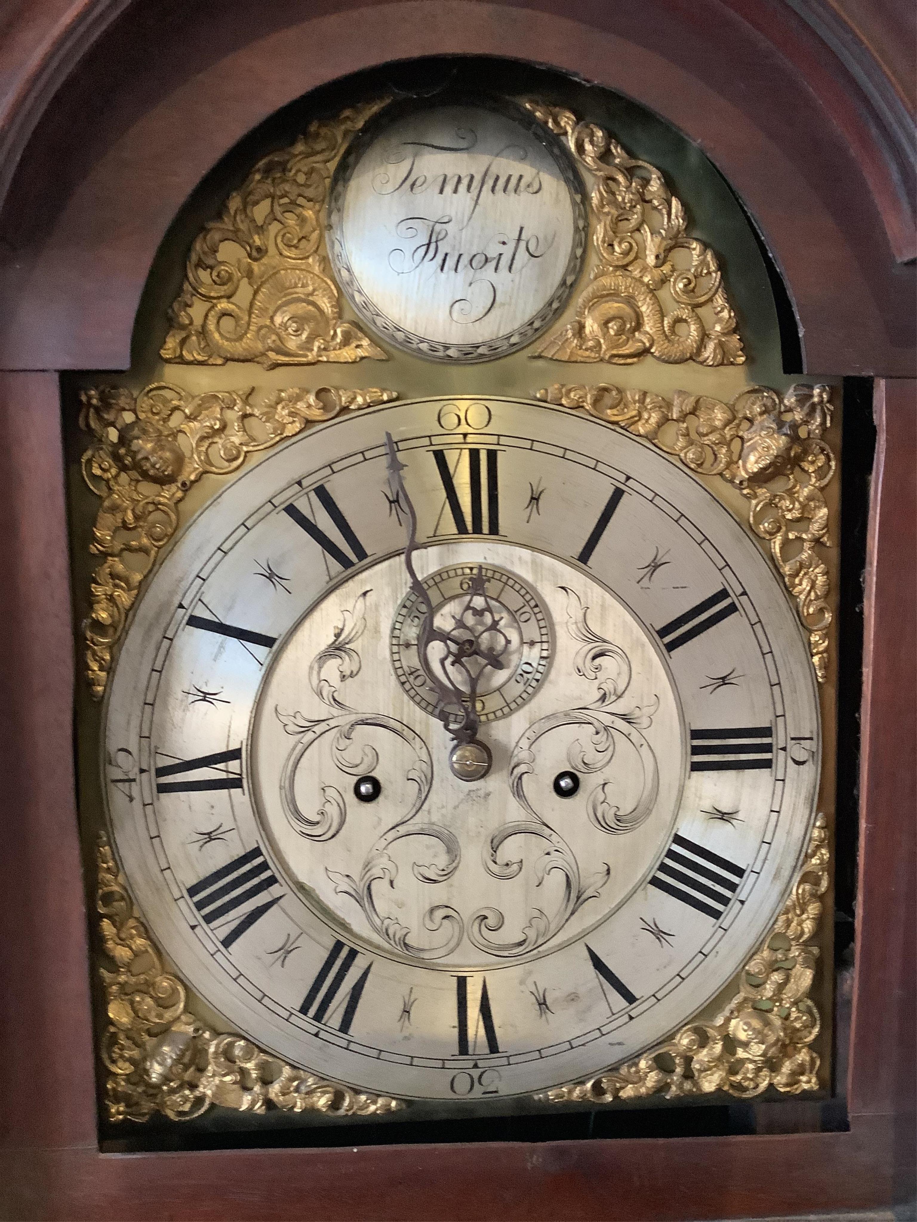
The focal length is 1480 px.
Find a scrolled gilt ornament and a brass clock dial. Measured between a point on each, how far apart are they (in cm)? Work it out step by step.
Scrolled gilt ornament: at (165, 471), depth ≈ 57.0 cm
Brass clock dial: at (369, 794), depth ≈ 58.3 cm
Difference across the image ≈ 14.9 cm
Depth difference = 58.3 - 57.0 = 1.3 cm
Total distance = √(difference across the image² + depth difference²) = √(14.9² + 1.3²) = 15.0 cm
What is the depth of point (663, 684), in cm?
59.2
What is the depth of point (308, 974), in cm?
58.4
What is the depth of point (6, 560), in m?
0.55
